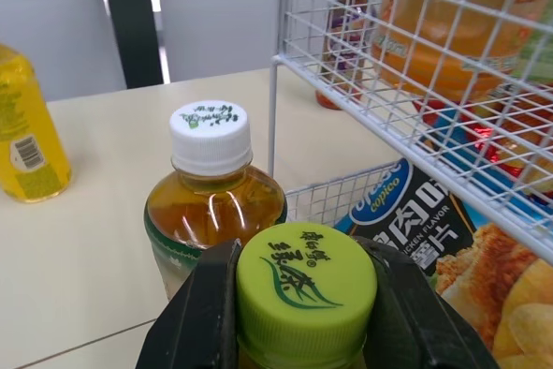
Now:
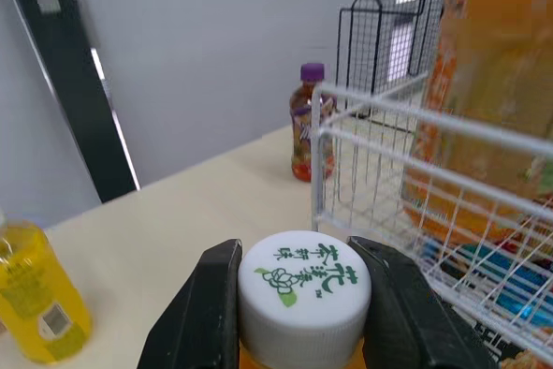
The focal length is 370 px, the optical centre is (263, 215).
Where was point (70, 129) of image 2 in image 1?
[109, 14]
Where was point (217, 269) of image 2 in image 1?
on the gripper
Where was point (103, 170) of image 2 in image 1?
[135, 66]
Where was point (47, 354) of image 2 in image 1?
[18, 186]
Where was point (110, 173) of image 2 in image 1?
[142, 71]
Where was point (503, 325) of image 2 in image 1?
[420, 153]
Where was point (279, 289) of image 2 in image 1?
moved
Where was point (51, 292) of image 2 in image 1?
[27, 122]
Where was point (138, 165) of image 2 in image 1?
[172, 71]
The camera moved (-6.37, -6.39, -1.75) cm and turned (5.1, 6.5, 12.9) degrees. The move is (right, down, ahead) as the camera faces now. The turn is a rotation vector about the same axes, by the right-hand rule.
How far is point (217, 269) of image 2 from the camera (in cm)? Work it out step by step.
Match in image 1: it moves with the camera, so can't triangulate
Depth by eye ~ 7.9 cm
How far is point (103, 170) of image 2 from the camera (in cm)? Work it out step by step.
Match in image 1: (135, 66)
Lens distortion: small
Corrected for the turn = (135, 66) rotated by (-5.1, -6.5, -12.9) degrees = (63, 134)
Parallax in x = 63 - 103 = -40 px
Pixels from centre = 63 - 263 = -200 px
Depth = (focal length * move right - pixels from centre * move ahead) / parallax = (370 * (-6.37) - (-200) * (-1.75)) / (-40) = (-2356.9 - 350) / (-40) = -2706.9 / (-40) = 67.7 cm
